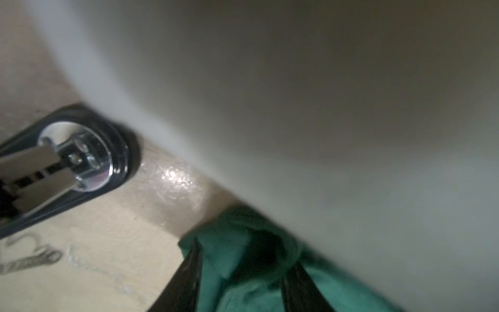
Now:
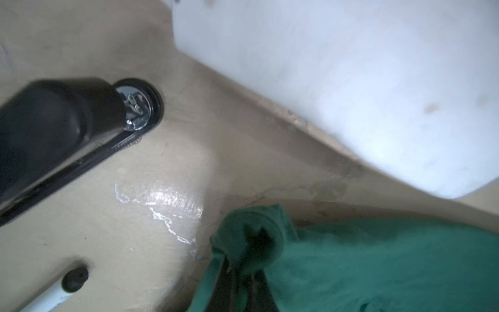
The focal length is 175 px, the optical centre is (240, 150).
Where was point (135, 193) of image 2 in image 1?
[94, 259]
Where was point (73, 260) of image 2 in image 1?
out of view
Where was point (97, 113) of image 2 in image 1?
moved
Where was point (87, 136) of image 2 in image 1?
moved
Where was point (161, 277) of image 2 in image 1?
out of view
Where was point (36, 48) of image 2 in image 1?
out of view
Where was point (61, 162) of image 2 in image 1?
moved
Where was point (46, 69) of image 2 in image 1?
out of view
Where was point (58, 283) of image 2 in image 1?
out of view
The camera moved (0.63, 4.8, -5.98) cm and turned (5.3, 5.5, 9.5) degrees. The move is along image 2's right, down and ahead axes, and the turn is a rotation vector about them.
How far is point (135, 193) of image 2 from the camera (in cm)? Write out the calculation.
Same point in image 1: (94, 259)
Lens distortion: small, but non-square pixels can throw off triangulation
Estimated depth ≈ 14.6 cm
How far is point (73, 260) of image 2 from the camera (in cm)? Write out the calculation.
Same point in image 1: out of view, so can't triangulate
Estimated depth ≈ 15.0 cm
